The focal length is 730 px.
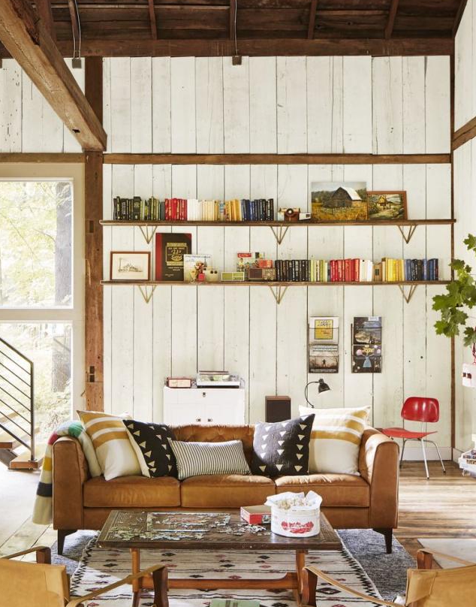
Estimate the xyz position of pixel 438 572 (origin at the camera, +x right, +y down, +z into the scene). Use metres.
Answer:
(0.63, 0.84, 2.20)

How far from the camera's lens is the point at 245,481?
483cm

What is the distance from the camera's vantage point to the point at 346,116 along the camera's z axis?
8.43 meters

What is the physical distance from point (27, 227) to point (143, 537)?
579 centimetres

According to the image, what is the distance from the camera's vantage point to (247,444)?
17.9 feet

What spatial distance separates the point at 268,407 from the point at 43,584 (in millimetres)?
5828

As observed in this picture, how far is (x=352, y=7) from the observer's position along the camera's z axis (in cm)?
818

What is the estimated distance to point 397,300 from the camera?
326 inches

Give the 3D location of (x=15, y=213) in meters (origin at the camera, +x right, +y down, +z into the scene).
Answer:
(-2.55, -1.02, 8.59)

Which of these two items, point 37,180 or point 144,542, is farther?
point 37,180

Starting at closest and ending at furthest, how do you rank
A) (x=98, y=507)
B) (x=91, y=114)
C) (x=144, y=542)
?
1. (x=144, y=542)
2. (x=98, y=507)
3. (x=91, y=114)

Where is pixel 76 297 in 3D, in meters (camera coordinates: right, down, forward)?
(-1.84, -0.06, 8.42)

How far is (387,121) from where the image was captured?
842cm

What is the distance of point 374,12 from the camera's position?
8212 millimetres

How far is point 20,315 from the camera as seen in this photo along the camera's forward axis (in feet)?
27.7

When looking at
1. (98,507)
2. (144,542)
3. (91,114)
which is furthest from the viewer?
(91,114)

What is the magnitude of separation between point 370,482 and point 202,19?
570cm

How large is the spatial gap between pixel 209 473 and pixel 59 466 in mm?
1005

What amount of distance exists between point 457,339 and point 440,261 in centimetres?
91

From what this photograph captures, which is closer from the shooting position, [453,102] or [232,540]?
[232,540]

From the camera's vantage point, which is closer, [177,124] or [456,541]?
[456,541]

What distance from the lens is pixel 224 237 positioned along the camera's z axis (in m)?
8.37

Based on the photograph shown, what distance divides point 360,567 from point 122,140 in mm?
5703
